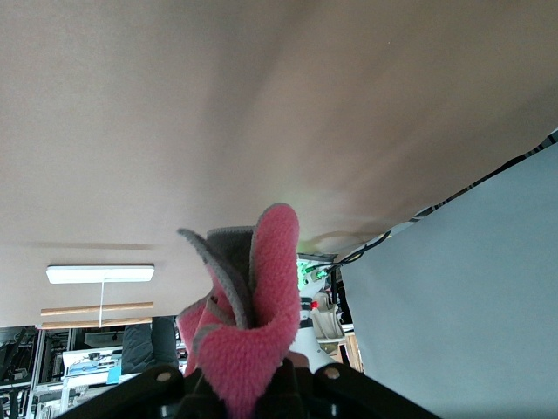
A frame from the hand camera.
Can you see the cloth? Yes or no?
Yes
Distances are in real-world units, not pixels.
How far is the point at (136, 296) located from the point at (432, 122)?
About 101.0 cm
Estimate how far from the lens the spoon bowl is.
I don't see the spoon bowl anywhere in the frame.
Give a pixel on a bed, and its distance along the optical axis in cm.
I don't see any bed in this image.
